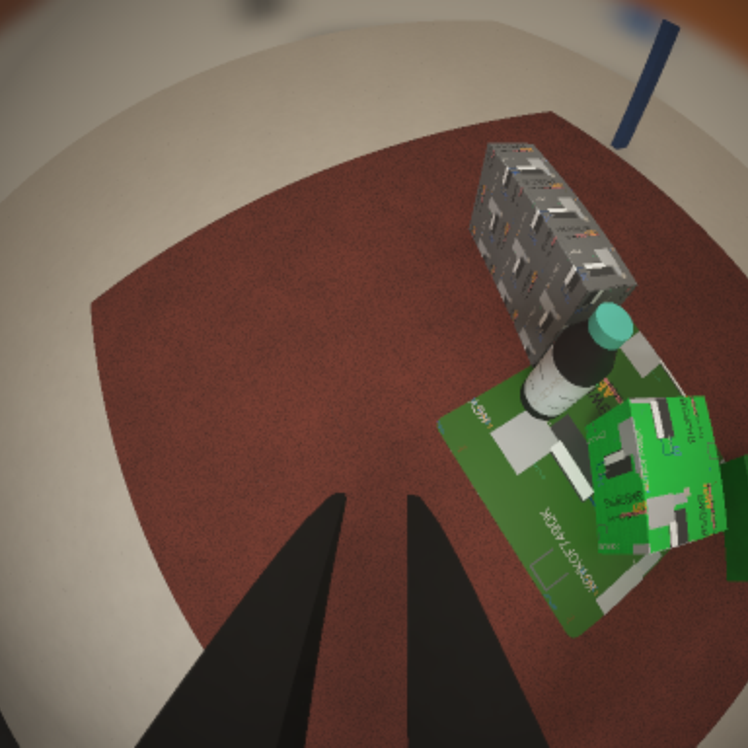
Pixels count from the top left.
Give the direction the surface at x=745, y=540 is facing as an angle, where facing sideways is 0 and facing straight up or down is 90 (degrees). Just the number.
1
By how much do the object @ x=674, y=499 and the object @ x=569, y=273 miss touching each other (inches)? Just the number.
2.9
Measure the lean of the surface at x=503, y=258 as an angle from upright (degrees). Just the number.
0
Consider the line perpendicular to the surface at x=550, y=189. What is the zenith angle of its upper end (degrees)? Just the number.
0
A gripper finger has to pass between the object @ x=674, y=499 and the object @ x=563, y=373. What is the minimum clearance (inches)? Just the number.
1.1
